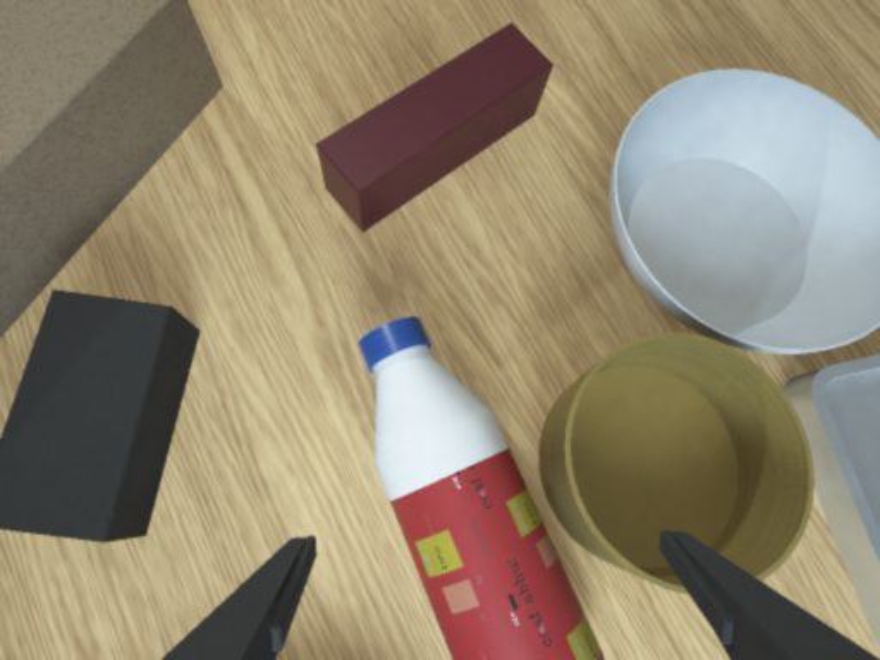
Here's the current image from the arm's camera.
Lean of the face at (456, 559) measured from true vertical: 62 degrees
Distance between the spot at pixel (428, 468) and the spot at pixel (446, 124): 16 cm
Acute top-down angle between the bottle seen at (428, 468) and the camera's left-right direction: 66 degrees
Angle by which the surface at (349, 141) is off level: 0 degrees
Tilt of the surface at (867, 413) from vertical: 90 degrees
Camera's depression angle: 73 degrees
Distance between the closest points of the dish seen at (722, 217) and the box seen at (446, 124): 5 cm
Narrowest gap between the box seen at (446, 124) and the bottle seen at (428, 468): 6 cm
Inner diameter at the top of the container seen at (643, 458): 10 cm
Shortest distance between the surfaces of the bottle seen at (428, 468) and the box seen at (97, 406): 8 cm
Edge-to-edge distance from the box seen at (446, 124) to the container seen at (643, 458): 13 cm
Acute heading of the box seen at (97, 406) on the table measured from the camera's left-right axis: 83 degrees
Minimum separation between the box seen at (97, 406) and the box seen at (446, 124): 9 cm
